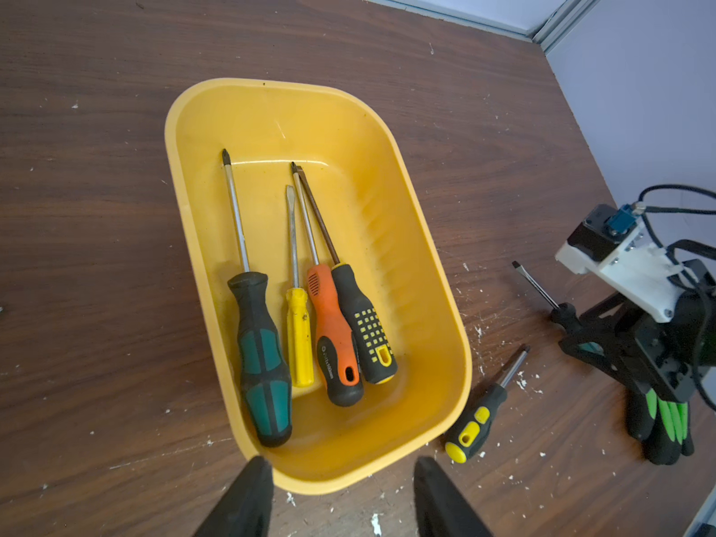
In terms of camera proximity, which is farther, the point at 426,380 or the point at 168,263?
the point at 426,380

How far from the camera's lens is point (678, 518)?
36.9cm

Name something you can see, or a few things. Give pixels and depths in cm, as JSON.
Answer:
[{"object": "orange-handled screwdriver", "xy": [333, 334], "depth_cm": 21.5}, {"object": "storage box", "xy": [397, 223], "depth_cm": 25.5}]

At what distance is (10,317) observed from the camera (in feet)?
0.54

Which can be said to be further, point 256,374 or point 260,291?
point 260,291

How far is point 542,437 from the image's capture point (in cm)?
31.4

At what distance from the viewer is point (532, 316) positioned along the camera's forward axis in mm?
368

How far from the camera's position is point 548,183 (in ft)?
1.62

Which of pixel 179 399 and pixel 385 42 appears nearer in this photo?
pixel 179 399

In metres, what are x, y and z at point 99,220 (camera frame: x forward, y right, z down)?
(0.201, -0.181, -0.031)

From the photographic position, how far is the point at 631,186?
57.0 cm

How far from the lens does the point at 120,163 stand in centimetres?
21.9

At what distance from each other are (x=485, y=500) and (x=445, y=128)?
0.40 metres

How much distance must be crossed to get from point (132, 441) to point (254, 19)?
1.256 ft

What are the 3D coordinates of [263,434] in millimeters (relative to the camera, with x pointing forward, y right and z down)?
(176, -58, 95)

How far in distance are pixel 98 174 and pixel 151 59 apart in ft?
0.38

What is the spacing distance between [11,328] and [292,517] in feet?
0.67

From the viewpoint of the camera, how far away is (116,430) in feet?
0.55
